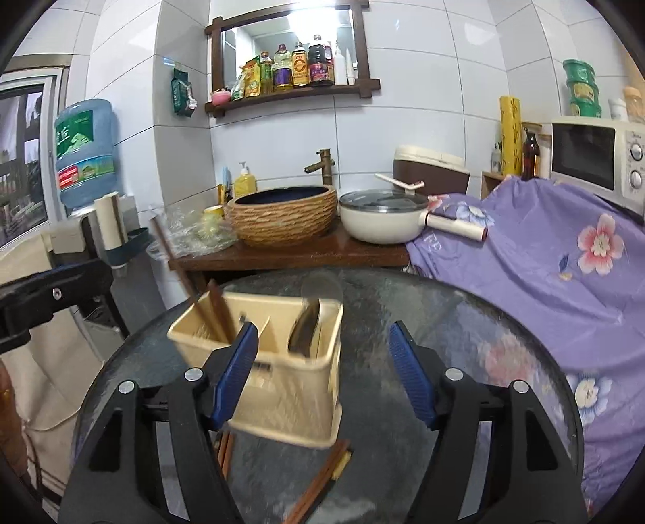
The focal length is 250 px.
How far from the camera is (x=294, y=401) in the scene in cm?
17.5

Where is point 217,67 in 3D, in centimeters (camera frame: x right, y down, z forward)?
(-48.9, -90.0, 81.6)

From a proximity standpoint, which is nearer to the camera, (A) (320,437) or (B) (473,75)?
(A) (320,437)

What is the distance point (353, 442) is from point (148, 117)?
101.8cm

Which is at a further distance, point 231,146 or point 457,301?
point 231,146

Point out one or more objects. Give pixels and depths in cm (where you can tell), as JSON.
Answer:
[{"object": "purple flowered cloth", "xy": [564, 274]}, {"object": "metal spoon", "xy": [305, 333]}, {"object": "cream plastic utensil holder", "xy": [282, 387], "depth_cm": 16.8}, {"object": "round glass table", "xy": [463, 323]}, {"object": "cream pan", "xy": [383, 222], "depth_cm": 64.8}, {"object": "woven basin", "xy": [282, 216], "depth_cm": 68.9}]

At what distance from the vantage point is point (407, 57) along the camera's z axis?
2.518 ft

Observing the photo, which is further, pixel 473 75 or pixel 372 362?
pixel 473 75

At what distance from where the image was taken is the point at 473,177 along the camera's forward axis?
96.2 centimetres

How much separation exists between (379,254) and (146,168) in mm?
839

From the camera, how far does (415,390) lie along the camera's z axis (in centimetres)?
7.6

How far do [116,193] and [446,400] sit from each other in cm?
87.2

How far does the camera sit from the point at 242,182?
100.3 cm

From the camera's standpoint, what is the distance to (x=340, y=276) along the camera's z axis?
58.0 centimetres

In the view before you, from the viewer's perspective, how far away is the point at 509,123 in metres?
0.683

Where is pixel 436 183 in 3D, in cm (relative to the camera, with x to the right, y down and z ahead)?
(39.8, -26.8, 77.4)

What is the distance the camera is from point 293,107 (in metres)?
0.920

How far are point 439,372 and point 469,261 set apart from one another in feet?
2.002
